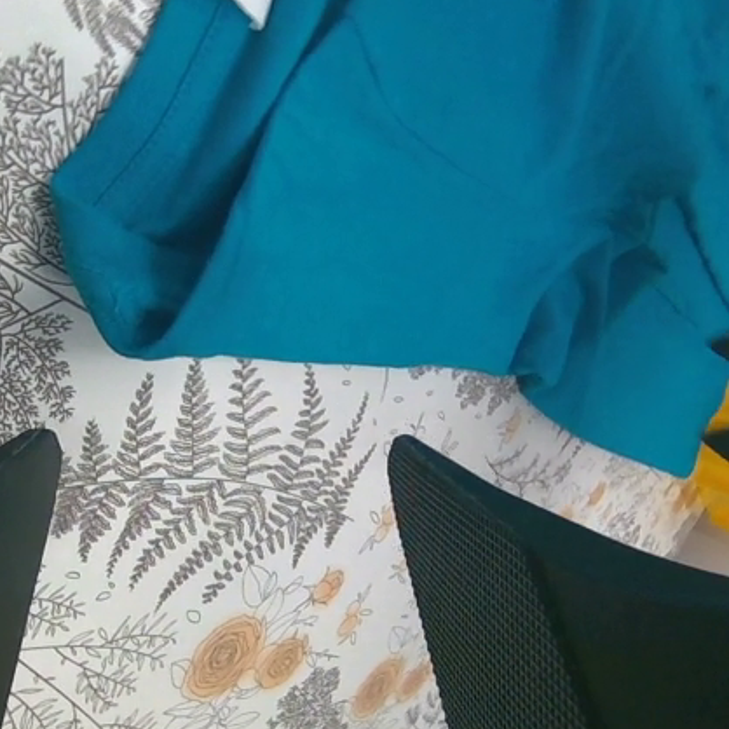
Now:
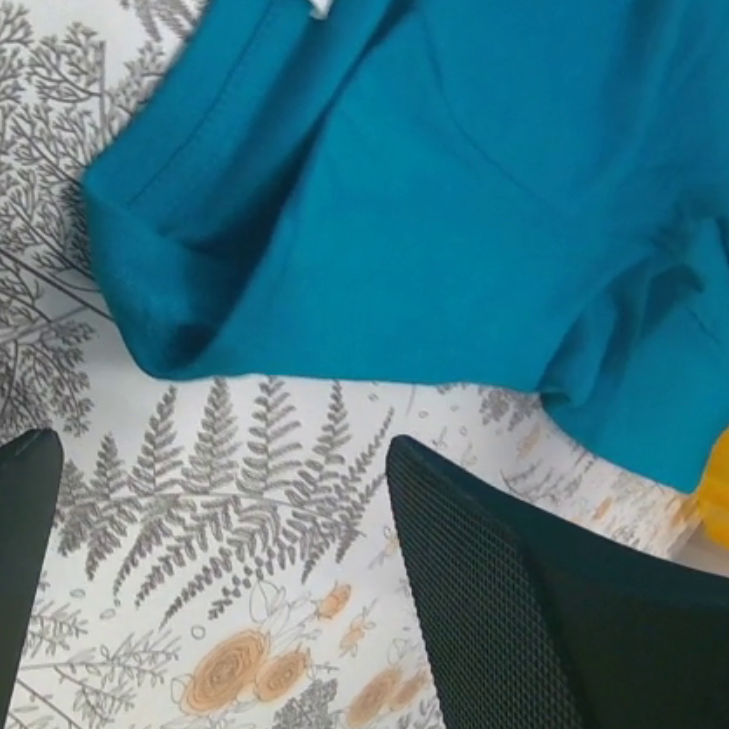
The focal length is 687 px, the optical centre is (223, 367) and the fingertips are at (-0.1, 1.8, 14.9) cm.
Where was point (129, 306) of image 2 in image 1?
[99, 292]
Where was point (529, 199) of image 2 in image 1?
[479, 188]
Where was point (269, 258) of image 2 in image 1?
[223, 245]
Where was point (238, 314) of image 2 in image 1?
[198, 296]
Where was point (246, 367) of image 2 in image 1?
[213, 347]
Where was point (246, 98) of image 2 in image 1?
[196, 103]
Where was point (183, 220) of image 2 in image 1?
[147, 216]
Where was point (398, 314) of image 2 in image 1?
[360, 300]
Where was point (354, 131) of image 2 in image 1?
[299, 129]
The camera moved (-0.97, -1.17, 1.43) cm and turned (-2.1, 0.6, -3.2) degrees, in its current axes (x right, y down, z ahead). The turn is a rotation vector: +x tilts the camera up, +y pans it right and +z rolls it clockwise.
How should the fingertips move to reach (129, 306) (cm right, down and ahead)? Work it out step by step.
In image 1: (99, 292)
Lens distortion: small
With the camera's turn undone = (99, 292) rotated by (2.1, -0.6, 3.2) degrees = (96, 259)
Shift in y = 259 - 306 = -47 px
Pixels from centre = 259 - 367 = -108 px
Depth = (focal length * move down - pixels from centre * move ahead) / shift = (687 * (-1.17) - (-108) * 1.43) / (-47) = (-803.79 - (-154.44)) / (-47) = -649.35 / (-47) = 13.8 cm
Right of the camera = (x - centre x) * depth / focal length = (129 - 223) * 13.8 / 687 = -1.9 cm
Down from the camera = (y - centre y) * depth / focal length = (306 - 367) * 13.8 / 687 = -1.2 cm
Offset = (right, down, depth) - fingertips = (-1.9, -1.2, 13.8) - (-0.1, 1.8, 14.9) = (-1.8, -3.0, -1.1) cm
Is that point where the fingertips would close? no
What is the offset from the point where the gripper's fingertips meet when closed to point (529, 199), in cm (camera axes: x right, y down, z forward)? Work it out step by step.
In image 1: (479, 188)
Lens distortion: small
With the camera's turn undone = (479, 188) rotated by (2.1, -0.6, 3.2) degrees = (484, 176)
Shift in x = 484 - 529 = -45 px
Pixels from centre = 484 - 223 = 261 px
Depth = (focal length * move right - pixels from centre * move ahead) / shift = (687 * (-0.97) - 261 * 1.43) / (-45) = (-666.39 - 373.23) / (-45) = -1039.62 / (-45) = 23.1 cm
Right of the camera = (x - centre x) * depth / focal length = (529 - 223) * 23.1 / 687 = 10.3 cm
Down from the camera = (y - centre y) * depth / focal length = (199 - 367) * 23.1 / 687 = -5.6 cm
Offset = (right, down, depth) - fingertips = (10.3, -5.6, 23.1) - (-0.1, 1.8, 14.9) = (10.4, -7.4, 8.2) cm
Is that point where the fingertips would close? no
